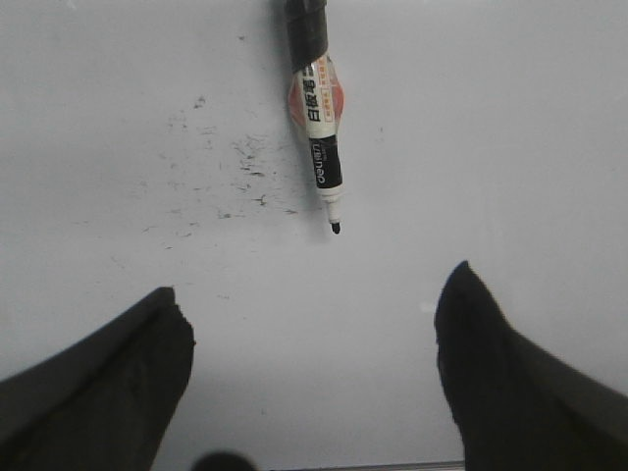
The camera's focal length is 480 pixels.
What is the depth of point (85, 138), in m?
0.266
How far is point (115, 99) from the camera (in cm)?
25.8
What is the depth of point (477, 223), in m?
0.296
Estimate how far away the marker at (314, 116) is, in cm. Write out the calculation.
True size ≈ 2.5 cm
Opposite edges: (292, 117), (339, 115)
Size in the image = sqrt((339 - 292)^2 + (117 - 115)^2) = 47 px
Depth = focal length * true size / size in the image = 480 * 2.5 / 47 = 25.5 cm
